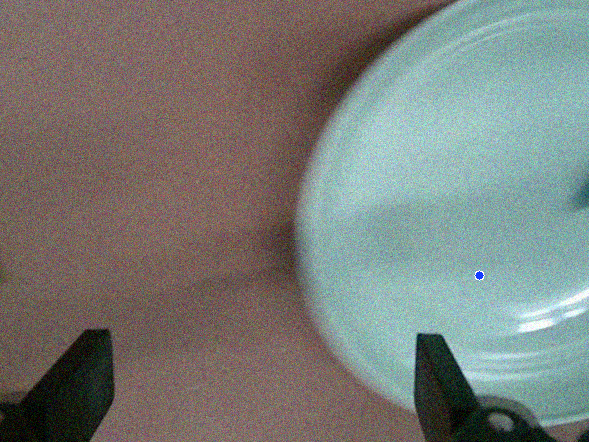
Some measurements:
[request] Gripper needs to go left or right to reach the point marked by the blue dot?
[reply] Right
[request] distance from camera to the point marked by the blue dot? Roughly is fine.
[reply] 238 millimeters
